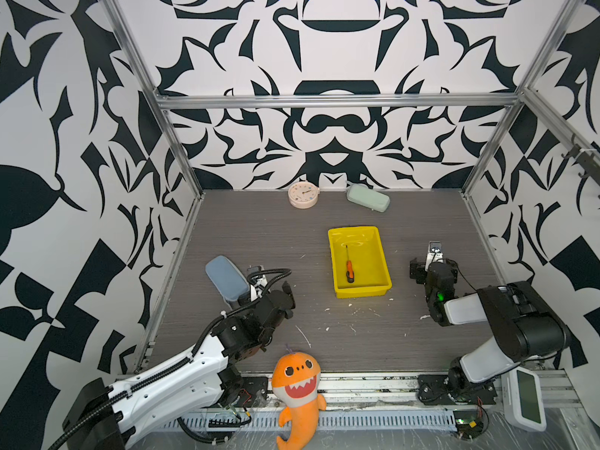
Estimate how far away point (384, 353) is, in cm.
82.2
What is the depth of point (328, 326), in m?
0.868
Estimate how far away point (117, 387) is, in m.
0.445
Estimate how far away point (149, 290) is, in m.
0.942
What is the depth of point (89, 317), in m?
0.703
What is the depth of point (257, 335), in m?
0.597
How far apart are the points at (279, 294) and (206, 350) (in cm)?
17.8
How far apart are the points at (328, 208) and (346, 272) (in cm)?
31.3
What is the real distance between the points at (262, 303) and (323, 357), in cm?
33.2
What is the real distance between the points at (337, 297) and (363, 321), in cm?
10.8
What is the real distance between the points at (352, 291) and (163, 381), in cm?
54.2
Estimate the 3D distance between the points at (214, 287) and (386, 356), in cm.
57.4
